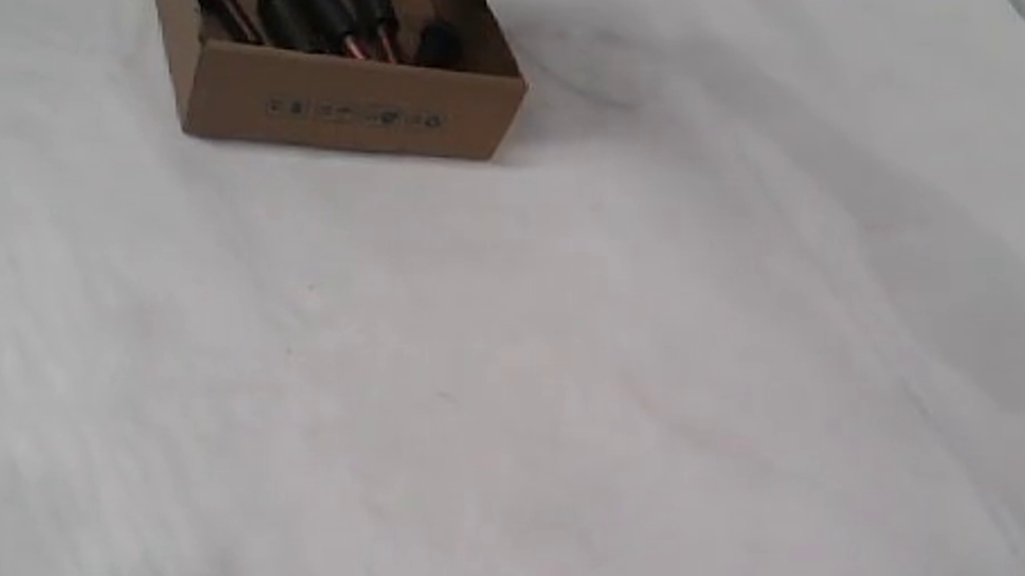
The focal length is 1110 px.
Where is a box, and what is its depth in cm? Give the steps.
Pixel: (345, 106)
Endpoints: (163, 38), (503, 38)
Apparent size = 503 - 163 = 340 px
Actual size ~ 15.3 cm
Distance from the camera = focal length * actual size / apparent size = 1110 * 15.3 / 340 = 50.0 cm
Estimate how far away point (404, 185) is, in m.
0.52
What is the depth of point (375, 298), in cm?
47.7
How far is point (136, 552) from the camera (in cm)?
37.9
